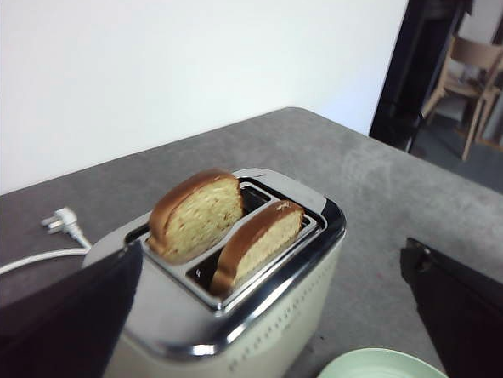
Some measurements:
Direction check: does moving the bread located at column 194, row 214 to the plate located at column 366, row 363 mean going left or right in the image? Right.
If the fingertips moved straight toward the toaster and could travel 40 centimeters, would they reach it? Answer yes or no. Yes.
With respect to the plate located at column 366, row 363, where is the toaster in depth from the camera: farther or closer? Closer.
